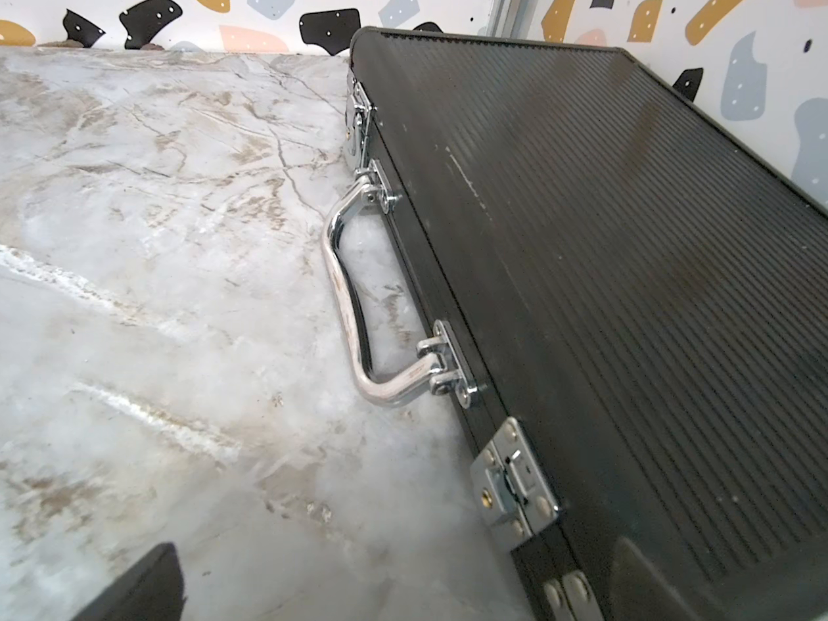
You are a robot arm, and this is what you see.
How far apart are the jaw tips and the chrome handle located at [350, 304]? Reply in plain English.
The gap between the jaw tips and the chrome handle located at [350, 304] is about 125 millimetres.
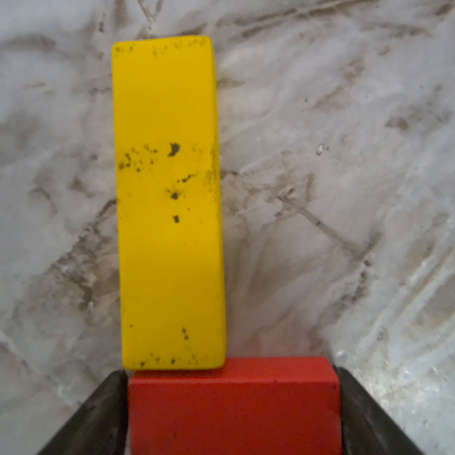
How far apart are the jaw tips and the red block located at [235, 413]? Reply in plain English.
The gap between the jaw tips and the red block located at [235, 413] is about 17 millimetres.
